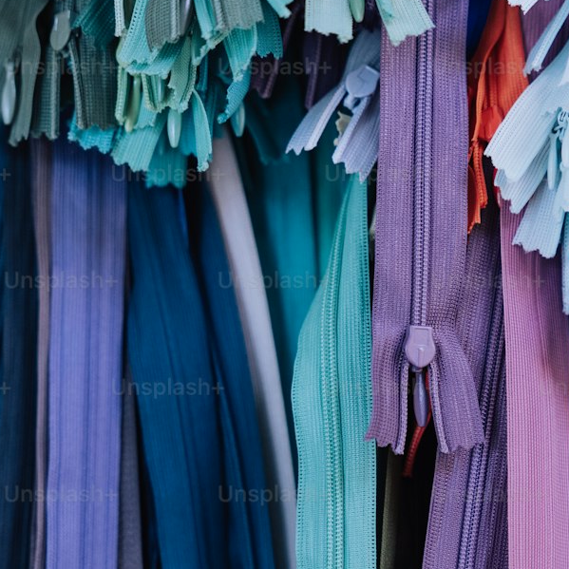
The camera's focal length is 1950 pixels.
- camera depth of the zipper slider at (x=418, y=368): 24.4 inches
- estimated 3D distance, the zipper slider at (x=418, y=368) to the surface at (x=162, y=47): 5.3 inches
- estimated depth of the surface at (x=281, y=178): 28.3 inches
